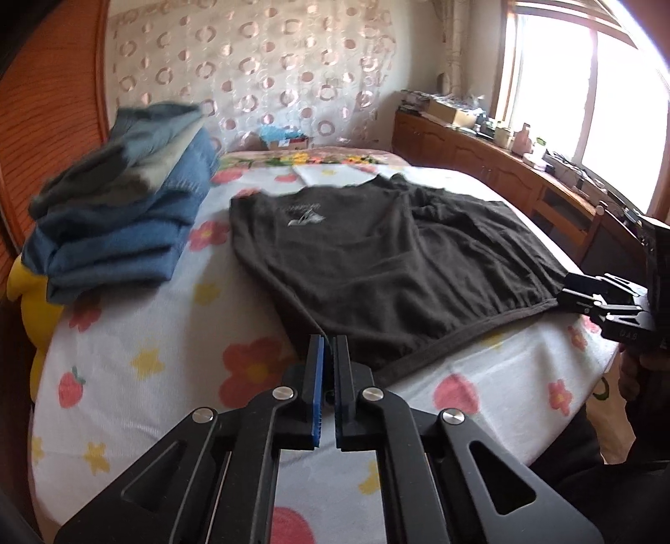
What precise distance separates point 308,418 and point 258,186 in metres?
0.35

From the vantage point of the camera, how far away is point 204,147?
0.25 metres

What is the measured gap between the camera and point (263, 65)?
1.42 m

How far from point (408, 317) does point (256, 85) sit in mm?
2144

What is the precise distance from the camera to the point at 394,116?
200.9cm

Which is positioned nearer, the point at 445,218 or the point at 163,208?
the point at 163,208

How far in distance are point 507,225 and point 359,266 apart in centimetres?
28.3

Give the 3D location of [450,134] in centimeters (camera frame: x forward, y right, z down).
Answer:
(153.1, 89.9, -110.5)

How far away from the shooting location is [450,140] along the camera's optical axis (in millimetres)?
1554

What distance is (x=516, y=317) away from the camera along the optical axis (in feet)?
0.63

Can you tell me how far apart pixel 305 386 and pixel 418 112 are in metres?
2.42

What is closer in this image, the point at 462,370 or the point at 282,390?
the point at 282,390

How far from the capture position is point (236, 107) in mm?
1593

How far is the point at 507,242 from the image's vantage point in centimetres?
28.5

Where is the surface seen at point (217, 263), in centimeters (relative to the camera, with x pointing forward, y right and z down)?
(22.6, -10.2, -2.0)

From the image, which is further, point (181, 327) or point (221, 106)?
point (221, 106)

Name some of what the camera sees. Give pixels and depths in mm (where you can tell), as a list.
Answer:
- floral bedsheet (138, 343): 156 mm
- small box (285, 142): 1746 mm
- yellow plush toy (34, 301)

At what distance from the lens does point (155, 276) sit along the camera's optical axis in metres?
0.18
